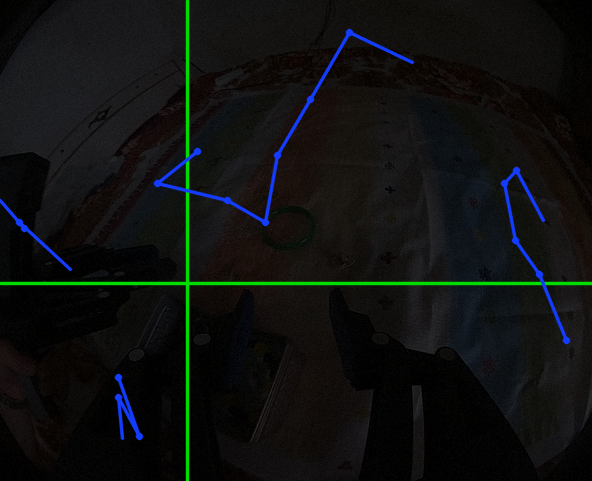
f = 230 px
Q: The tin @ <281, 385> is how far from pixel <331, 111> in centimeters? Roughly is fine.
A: About 56 cm.
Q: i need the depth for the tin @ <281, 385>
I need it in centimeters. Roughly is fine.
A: About 14 cm.
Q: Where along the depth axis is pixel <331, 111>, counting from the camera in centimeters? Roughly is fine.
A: About 49 cm.
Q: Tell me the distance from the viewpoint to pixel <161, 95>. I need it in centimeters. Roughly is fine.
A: About 84 cm.
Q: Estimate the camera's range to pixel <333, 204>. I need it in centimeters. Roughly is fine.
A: About 32 cm.
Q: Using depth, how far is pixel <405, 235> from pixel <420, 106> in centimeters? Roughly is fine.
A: About 45 cm.
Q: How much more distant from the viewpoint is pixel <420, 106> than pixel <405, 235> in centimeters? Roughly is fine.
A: About 20 cm.
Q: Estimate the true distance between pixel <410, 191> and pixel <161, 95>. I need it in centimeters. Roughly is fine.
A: About 123 cm.
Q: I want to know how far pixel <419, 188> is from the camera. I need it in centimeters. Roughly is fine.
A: About 30 cm.
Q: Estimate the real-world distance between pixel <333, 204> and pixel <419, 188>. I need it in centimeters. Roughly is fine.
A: About 13 cm.
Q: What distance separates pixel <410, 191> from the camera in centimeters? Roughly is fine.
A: About 30 cm.
